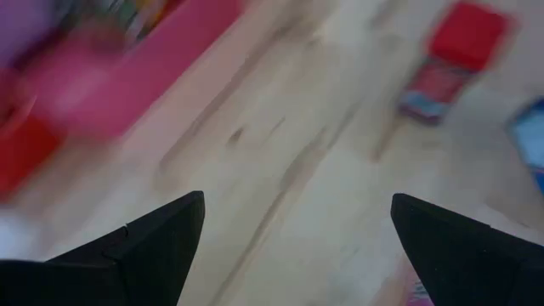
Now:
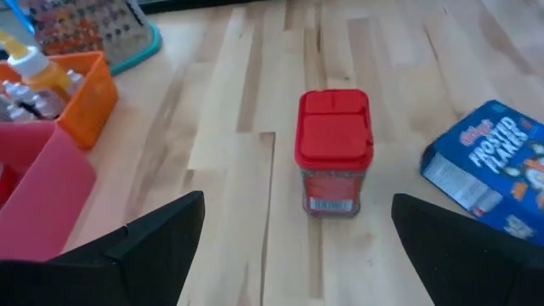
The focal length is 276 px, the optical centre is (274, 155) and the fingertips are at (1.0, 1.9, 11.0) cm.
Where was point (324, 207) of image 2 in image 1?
[415, 103]
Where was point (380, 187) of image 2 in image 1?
[462, 122]
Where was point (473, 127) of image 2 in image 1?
out of view
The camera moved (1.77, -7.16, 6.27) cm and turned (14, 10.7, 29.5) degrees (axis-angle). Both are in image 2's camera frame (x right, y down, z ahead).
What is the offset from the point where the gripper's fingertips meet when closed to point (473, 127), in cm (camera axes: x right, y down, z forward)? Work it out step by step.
In image 1: out of view, so can't triangulate
Depth by eye ≈ 20.9 cm
Right of the camera ≈ 15.2 cm
Down from the camera ≈ -2.2 cm
Offset = (right, down, depth) − fingertips = (15.2, -2.2, 20.9) − (1.0, 1.9, 11.0) = (14.2, -4.1, 9.9) cm
Between the fingers? no
